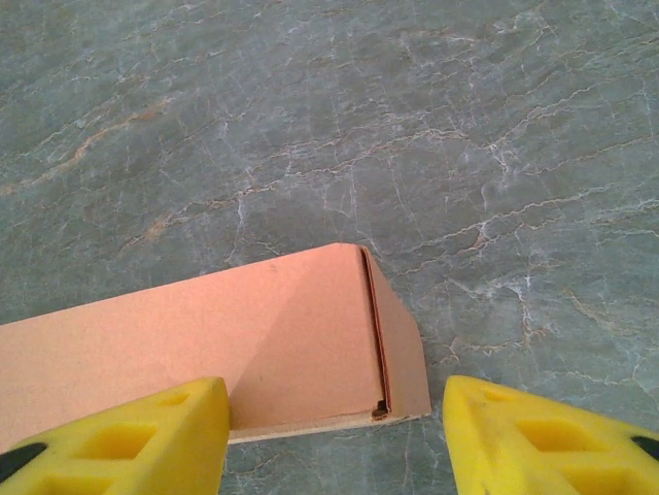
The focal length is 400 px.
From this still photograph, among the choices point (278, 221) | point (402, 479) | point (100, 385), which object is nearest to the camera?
point (100, 385)

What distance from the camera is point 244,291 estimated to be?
0.337ft

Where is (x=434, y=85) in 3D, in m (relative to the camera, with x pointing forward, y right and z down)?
(0.231, 0.058, -0.091)

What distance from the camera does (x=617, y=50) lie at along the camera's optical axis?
205 mm

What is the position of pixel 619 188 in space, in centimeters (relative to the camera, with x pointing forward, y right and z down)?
(18.2, 13.0, -2.5)

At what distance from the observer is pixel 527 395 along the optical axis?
3.13 inches

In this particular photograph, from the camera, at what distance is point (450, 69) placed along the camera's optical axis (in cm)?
23.1

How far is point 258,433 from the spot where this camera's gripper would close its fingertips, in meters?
0.021

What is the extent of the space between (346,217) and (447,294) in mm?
67

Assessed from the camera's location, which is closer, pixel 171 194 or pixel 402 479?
pixel 402 479

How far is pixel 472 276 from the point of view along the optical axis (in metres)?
0.188

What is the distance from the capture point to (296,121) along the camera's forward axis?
0.252 meters

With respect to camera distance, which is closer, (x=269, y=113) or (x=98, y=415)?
(x=98, y=415)

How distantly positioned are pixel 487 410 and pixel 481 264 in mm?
125

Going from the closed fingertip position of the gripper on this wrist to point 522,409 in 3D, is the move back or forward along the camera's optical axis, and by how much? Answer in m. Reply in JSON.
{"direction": "back", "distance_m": 0.020}

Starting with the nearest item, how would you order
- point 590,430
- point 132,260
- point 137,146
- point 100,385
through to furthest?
point 590,430
point 100,385
point 132,260
point 137,146

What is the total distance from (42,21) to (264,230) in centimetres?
36.2

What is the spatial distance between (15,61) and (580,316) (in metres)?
0.505

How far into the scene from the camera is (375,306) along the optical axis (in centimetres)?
9.6

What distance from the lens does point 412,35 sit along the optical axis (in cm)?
24.8

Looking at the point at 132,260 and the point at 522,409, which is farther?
the point at 132,260

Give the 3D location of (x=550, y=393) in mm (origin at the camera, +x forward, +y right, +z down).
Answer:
(163, 89, 61)

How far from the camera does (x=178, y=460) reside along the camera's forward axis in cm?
6.6

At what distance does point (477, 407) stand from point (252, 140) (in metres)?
0.221

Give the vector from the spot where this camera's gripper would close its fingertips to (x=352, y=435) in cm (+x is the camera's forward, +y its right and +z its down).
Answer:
(8.7, 0.8, 5.1)

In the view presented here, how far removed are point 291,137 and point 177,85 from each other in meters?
0.117

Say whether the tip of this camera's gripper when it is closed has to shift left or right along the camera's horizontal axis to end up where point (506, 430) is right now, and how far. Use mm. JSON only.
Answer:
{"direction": "right", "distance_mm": 28}
